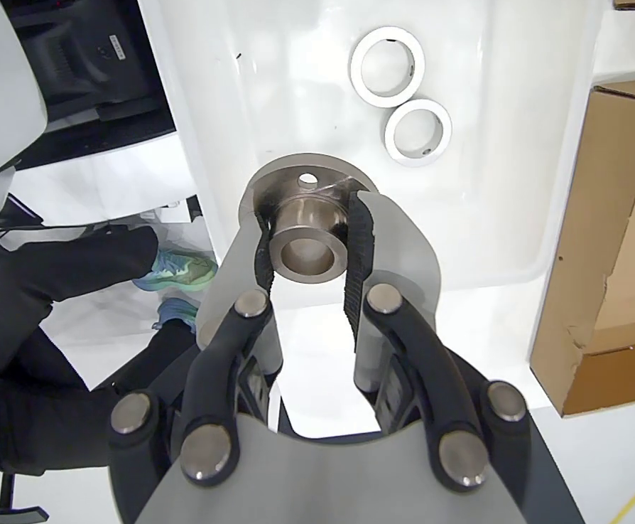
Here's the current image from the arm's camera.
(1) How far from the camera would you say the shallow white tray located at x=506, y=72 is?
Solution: About 21.7 centimetres.
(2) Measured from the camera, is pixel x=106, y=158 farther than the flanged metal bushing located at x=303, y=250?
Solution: Yes
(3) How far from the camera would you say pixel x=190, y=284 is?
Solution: 112.8 centimetres or so.
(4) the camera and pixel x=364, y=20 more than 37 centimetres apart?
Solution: No
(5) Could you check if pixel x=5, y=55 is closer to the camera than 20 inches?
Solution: Yes
